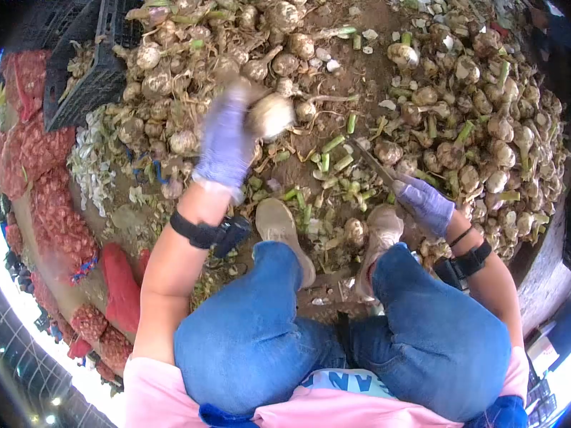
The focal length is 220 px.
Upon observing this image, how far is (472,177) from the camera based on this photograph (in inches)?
12.21

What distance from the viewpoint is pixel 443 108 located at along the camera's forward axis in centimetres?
31.5

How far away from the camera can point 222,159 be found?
22.8 centimetres

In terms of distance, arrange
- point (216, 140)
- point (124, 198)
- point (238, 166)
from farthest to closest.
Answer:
point (124, 198) > point (238, 166) > point (216, 140)

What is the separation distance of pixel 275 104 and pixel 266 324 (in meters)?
0.244

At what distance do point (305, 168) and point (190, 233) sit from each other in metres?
0.322

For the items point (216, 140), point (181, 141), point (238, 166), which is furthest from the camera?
point (181, 141)

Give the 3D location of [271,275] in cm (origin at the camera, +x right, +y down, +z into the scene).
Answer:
(-2.2, 9.7, 33.5)

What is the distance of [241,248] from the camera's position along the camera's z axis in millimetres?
619

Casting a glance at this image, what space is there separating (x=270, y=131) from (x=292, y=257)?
0.849 feet

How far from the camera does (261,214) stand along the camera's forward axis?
0.524 m

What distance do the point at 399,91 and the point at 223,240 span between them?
45.4 cm

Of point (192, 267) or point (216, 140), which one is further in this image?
point (192, 267)

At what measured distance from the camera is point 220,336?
6.38 inches

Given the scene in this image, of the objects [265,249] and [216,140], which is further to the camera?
[265,249]

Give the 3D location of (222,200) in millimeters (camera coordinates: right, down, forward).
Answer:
(-77, -16, 260)

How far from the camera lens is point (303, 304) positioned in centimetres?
63.2

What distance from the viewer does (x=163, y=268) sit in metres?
0.237

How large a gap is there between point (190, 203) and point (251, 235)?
36.5cm

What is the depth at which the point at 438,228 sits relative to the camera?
27.9 centimetres

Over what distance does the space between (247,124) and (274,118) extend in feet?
0.112

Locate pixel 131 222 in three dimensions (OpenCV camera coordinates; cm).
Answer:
(-57.5, 3.4, 66.8)

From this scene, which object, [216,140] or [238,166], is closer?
[216,140]
